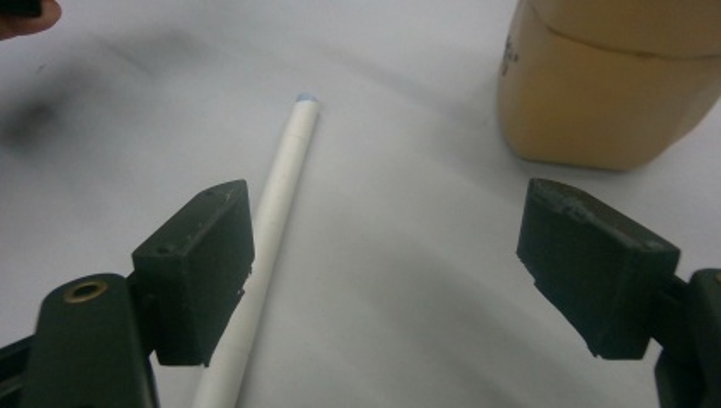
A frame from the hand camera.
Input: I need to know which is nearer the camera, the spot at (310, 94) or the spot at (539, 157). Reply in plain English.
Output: The closer one is the spot at (539, 157).
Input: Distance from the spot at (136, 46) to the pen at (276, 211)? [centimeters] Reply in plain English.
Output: I'd say 17.5 cm.
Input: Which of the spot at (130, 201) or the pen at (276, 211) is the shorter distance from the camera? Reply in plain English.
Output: The pen at (276, 211) is the nearer one.
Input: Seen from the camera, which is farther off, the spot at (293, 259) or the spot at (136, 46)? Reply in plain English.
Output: It would be the spot at (136, 46).
